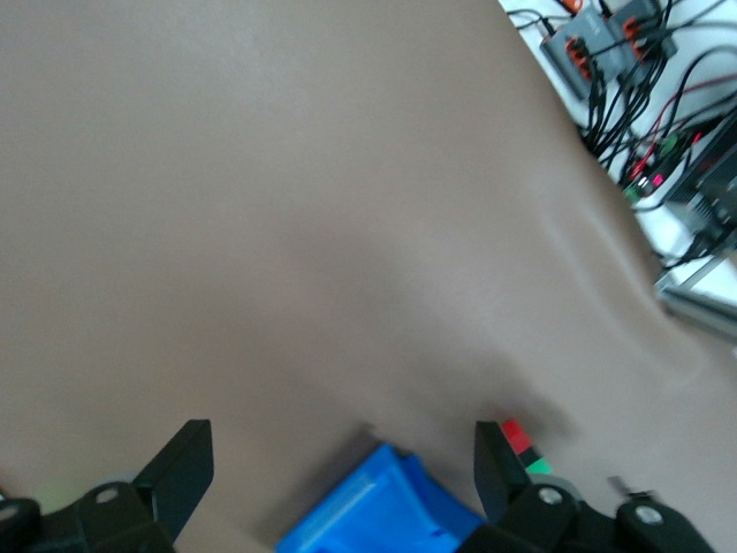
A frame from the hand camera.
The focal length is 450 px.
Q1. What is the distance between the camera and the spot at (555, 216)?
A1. Roughly 63.8 centimetres

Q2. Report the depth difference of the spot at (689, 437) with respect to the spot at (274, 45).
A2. Roughly 26.5 centimetres

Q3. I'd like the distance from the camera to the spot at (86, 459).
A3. Roughly 63.1 centimetres

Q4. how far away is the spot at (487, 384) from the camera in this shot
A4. Roughly 69.7 centimetres

